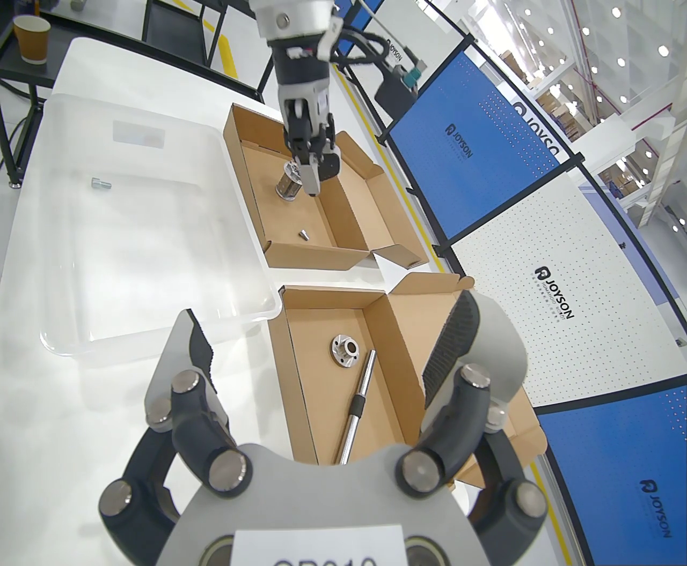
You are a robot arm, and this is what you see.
Which of the surface at 235,303 and the surface at 591,266 is the camera farther from?
the surface at 591,266
From where this photo was taken, how far away is the surface at 405,407?
399 mm
whether the surface at 250,307 is farther from the viewer than the surface at 346,332
Write 1 for yes and 0 for no.
0
Estimate depth: the surface at 194,441.
65 mm
Depth estimate for the surface at 322,127, please.
291 mm
